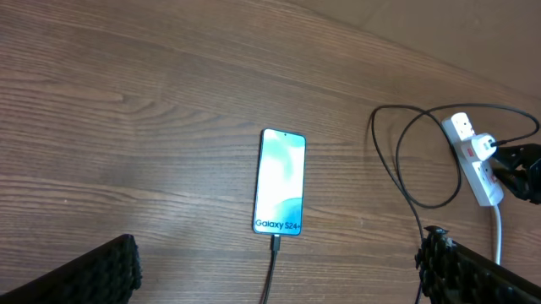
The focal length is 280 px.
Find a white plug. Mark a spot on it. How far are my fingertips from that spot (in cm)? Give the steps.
Where the fingertips would meet: pixel (268, 249), depth ~ 9.5 cm
White plug: pixel (478, 150), depth ~ 54.8 cm
Ahead = object depth - fingertip depth = 54.8 - 9.5 = 45.3 cm
Right of the fingertips ~ 41.8 cm
Down from the fingertips ~ -3.7 cm
Distance = sqrt(ahead**2 + right**2 + down**2) = sqrt(45.3**2 + 41.8**2 + (-3.7)**2) = 61.7 cm
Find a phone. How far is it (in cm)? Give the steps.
Location: (281, 174)
Edges: (276, 233), (283, 132)
Span in pixels = sqrt((283 - 276)**2 + (233 - 132)**2) = 101 px
Real span ~ 15.5 cm
Distance = focal length * real span / span in pixels = 280 * 15.5 / 101 = 43.0 cm
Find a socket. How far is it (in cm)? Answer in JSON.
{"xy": [487, 189], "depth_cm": 57.2}
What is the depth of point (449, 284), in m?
0.08
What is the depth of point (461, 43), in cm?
60.2
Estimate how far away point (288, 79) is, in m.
0.48
